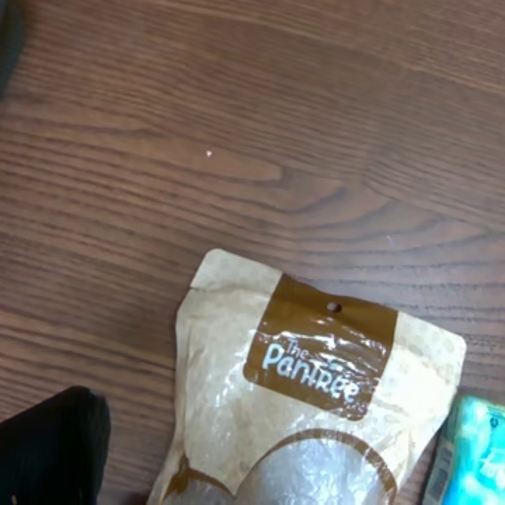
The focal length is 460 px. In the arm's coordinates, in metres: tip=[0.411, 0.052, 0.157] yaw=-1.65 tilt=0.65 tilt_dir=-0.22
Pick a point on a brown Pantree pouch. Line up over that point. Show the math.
Brown Pantree pouch: pixel (317, 376)
Going straight down, the gripper lands at: (291, 370)
Offset right in the image ≈ 0.014 m
Offset up in the image ≈ -0.003 m
Image right, in the arm's axes = (cos(yaw), sin(yaw)) = (cos(-1.65), sin(-1.65)) = (-0.079, -0.997)
Image up, in the arm's axes = (-sin(yaw), cos(yaw)) = (0.997, -0.079)
Move = offset right * image right + offset up * image up = 0.014 * (-0.079, -0.997) + (-0.003) * (0.997, -0.079) = (-0.004, -0.014) m
Goal = tip + move = (0.411, 0.052) + (-0.004, -0.014) = (0.407, 0.038) m
Length of the move = sqrt((-0.004)^2 + (-0.014)^2) = 0.015 m
Lined up before the move (within 0.02 m)? 0.015 < 0.02, so yes
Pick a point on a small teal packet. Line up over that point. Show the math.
Small teal packet: pixel (490, 472)
Going straight down, the gripper lands at: (291, 370)
Offset right in the image ≈ 0.102 m
Offset up in the image ≈ -0.050 m
Image right, in the arm's axes = (cos(yaw), sin(yaw)) = (cos(-1.65), sin(-1.65)) = (-0.079, -0.997)
Image up, in the arm's axes = (-sin(yaw), cos(yaw)) = (0.997, -0.079)
Move = offset right * image right + offset up * image up = 0.102 * (-0.079, -0.997) + (-0.050) * (0.997, -0.079) = (-0.058, -0.098) m
Goal = tip + move = (0.411, 0.052) + (-0.058, -0.098) = (0.353, -0.046) m
Length of the move = sqrt((-0.058)^2 + (-0.098)^2) = 0.114 m
Lined up before the move (within 0.02 m)? 0.114 >= 0.02, so no
